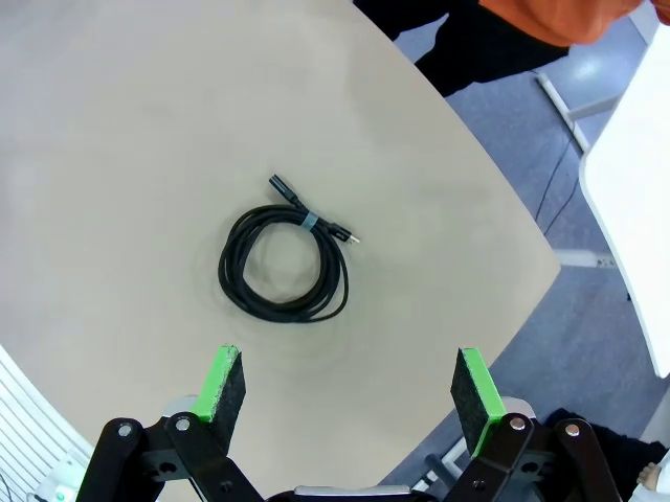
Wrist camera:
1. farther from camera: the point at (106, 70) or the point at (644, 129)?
the point at (644, 129)
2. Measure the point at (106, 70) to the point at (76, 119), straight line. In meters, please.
0.065 m
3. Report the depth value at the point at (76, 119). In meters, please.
0.333 m
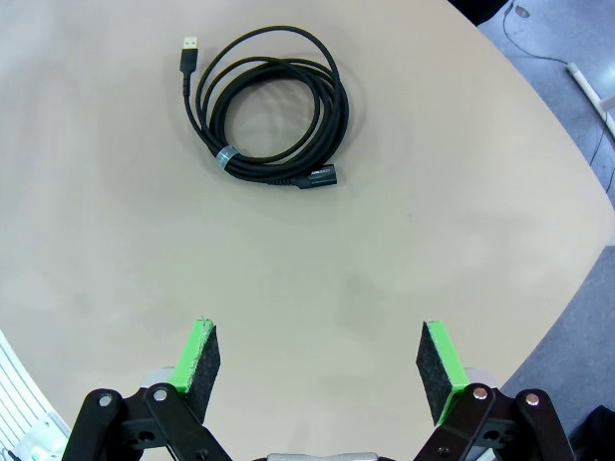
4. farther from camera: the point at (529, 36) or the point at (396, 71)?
the point at (529, 36)
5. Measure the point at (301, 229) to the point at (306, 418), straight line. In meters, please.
0.165 m
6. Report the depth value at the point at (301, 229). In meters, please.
0.296 m
